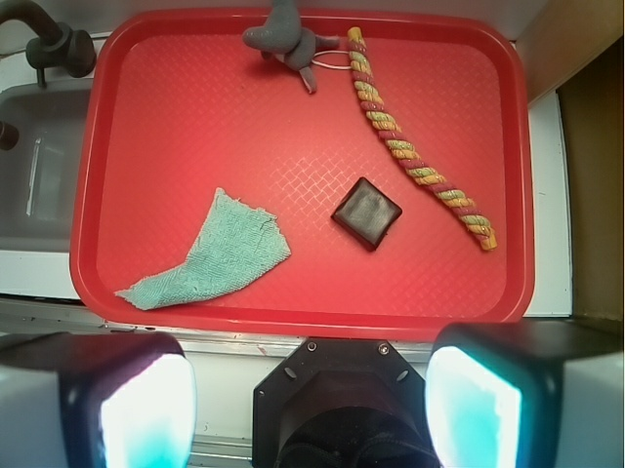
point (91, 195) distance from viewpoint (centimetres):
31.9
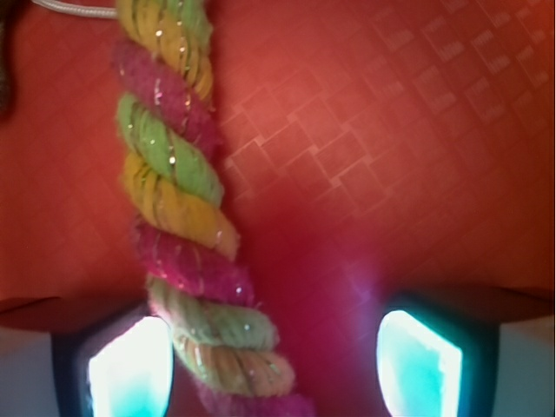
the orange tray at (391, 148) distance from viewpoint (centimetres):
8.3
